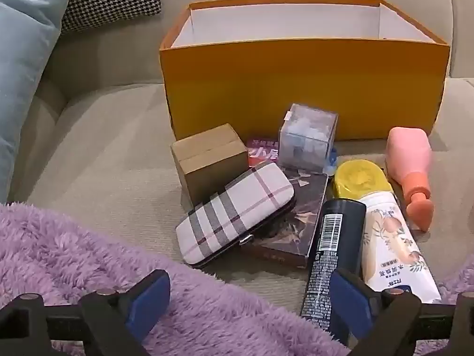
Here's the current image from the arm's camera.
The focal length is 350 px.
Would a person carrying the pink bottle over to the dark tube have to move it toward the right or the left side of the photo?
left
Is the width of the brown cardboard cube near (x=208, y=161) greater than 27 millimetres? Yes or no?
Yes
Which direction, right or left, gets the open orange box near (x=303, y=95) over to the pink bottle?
right
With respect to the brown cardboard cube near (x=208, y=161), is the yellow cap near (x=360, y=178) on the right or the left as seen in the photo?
right
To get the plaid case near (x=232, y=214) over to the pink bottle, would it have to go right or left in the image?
right
